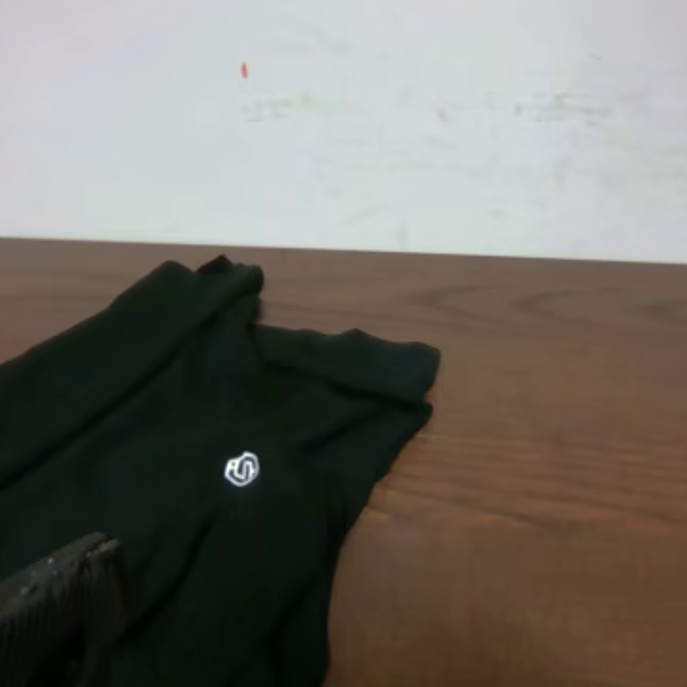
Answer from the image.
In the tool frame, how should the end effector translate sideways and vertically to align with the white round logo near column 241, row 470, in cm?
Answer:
left: 8.9 cm / down: 11.8 cm
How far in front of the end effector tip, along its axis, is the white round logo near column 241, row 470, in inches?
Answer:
around 6.9 in
